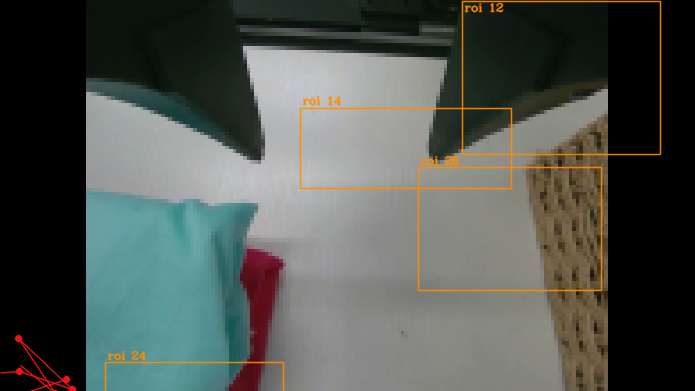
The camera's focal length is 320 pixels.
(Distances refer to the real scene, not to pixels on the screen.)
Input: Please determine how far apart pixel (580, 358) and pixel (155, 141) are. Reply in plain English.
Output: Measured point to point, pixel (580, 358) and pixel (155, 141) are 37.9 cm apart.
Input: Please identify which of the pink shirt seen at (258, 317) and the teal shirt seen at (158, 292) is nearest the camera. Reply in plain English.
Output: From the camera's viewpoint, the closer of the pink shirt seen at (258, 317) and the teal shirt seen at (158, 292) is the teal shirt.
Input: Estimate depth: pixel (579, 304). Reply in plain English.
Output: Pixel (579, 304) sits 22.4 cm from the camera.
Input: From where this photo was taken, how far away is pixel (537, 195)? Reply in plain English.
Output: The distance from the camera to pixel (537, 195) is 27.1 cm.
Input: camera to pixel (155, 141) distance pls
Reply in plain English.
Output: The distance from the camera to pixel (155, 141) is 28.7 cm.
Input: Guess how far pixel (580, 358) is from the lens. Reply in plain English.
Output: Relative to the camera, pixel (580, 358) sits at a depth of 22.1 cm.
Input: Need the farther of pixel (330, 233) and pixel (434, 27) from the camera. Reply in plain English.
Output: Of pixel (330, 233) and pixel (434, 27), the one with the larger depth is pixel (434, 27).
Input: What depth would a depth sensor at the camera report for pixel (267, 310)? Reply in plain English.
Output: Seen from the camera, pixel (267, 310) lies at a depth of 23.4 cm.
